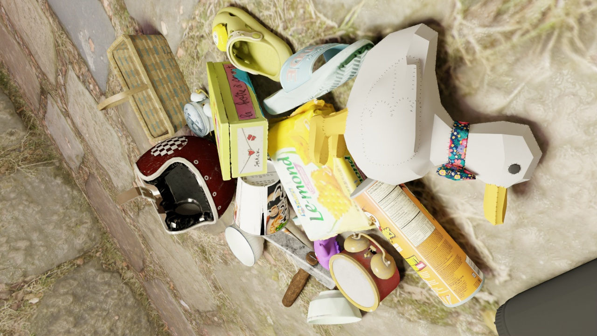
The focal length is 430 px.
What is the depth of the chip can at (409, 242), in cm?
63.8
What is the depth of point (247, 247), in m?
1.07
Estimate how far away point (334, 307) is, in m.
0.89
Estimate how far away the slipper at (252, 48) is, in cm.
75.0
